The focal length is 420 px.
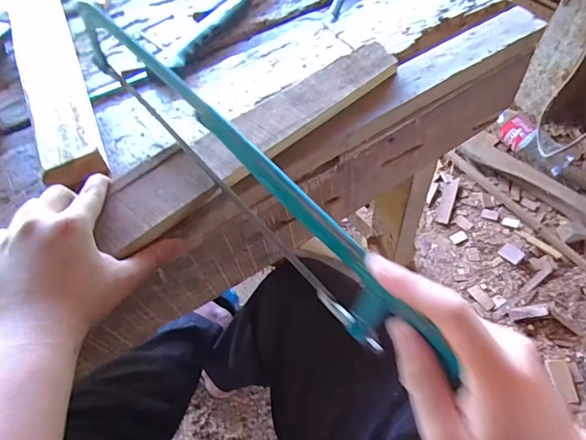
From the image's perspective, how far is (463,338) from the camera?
213mm

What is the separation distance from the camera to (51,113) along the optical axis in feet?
1.395

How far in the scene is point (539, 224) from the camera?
1166 mm

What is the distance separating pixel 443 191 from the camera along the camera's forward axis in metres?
1.255

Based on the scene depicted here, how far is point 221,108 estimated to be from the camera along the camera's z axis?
0.460 meters

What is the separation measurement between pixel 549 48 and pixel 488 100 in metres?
0.906

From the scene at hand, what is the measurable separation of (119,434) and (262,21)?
0.521 m

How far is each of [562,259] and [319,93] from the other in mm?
992

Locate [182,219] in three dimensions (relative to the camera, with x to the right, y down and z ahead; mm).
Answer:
(-96, 0, 366)

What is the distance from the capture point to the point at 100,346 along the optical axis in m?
0.415

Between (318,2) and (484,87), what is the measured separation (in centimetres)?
24.7

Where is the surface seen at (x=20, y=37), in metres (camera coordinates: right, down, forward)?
(-0.320, -0.214, 0.498)

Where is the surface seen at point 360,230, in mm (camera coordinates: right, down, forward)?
(168, 25, 1049)

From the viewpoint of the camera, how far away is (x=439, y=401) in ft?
0.763

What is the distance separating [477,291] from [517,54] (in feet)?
2.339

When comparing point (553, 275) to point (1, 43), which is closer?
point (1, 43)

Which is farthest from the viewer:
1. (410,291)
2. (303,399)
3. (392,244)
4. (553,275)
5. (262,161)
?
(553,275)

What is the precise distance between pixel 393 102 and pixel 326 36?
14.7 cm

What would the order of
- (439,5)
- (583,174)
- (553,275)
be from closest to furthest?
(439,5), (553,275), (583,174)

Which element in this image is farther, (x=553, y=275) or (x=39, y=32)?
(x=553, y=275)

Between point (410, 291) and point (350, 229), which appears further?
point (350, 229)

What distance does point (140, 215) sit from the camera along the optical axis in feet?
1.172

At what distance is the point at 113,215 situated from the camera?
0.358 meters
